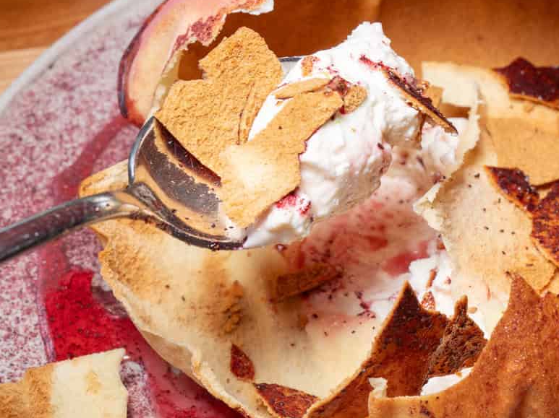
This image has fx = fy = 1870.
Q1. check: width of the whipped cream filling < 10 centimetres? Answer yes or no.
A1. yes

